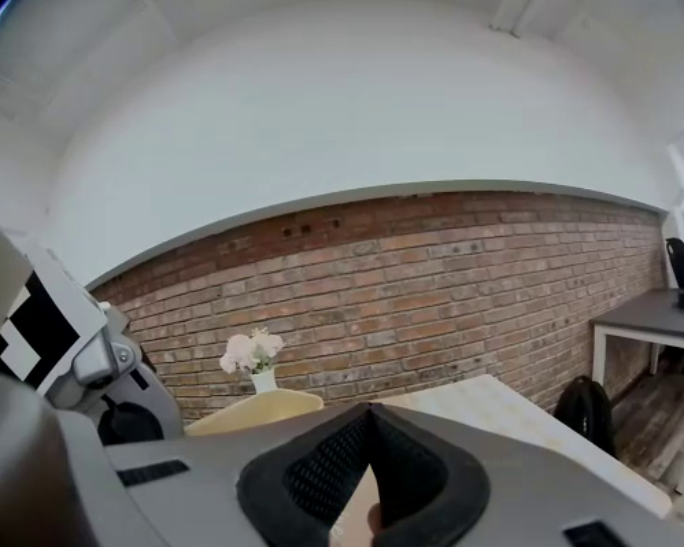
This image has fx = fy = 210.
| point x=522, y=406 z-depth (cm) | 31.7 |
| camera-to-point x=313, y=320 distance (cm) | 78.0 |
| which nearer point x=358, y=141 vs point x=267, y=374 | point x=267, y=374 |
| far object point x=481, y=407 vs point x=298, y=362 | point x=298, y=362 |
